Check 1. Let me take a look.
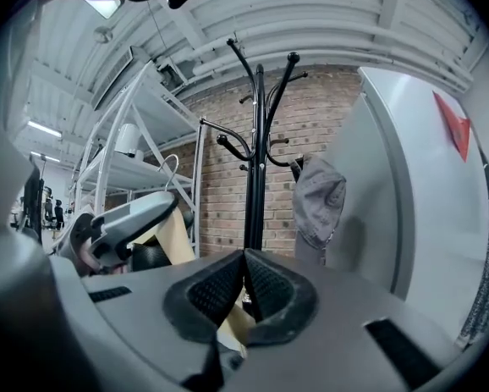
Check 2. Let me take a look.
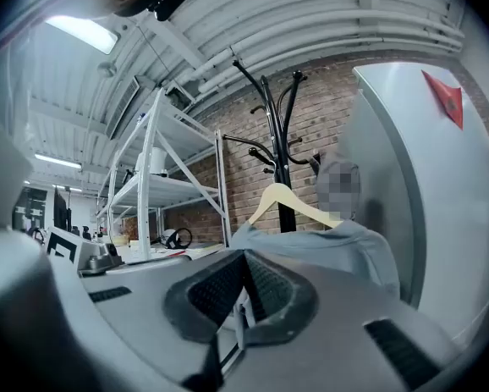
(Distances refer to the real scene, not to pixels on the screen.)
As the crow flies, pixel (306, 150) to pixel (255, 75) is 1012 mm.
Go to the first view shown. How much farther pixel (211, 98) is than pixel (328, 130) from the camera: 359 mm.
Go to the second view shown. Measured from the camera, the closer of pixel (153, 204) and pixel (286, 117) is pixel (286, 117).
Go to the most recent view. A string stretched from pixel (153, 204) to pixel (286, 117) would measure 1421 mm.
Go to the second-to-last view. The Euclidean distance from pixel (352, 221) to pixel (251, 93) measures 1196 mm.
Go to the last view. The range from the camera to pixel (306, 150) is 802 mm.
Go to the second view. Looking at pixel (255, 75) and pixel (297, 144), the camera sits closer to pixel (297, 144).
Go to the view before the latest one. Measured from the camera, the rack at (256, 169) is 323 mm away.
